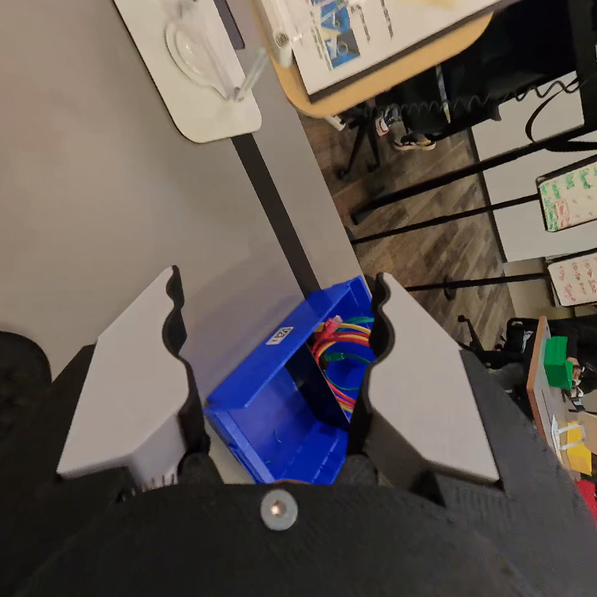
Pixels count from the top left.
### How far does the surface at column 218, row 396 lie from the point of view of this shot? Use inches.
14.9 in.

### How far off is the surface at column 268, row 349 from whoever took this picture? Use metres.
0.428 m.

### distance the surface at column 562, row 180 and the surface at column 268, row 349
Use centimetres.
124.7 cm.

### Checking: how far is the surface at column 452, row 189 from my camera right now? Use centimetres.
336.4 cm.

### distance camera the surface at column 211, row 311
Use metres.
0.412 m.

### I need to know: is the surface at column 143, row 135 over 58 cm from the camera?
No.

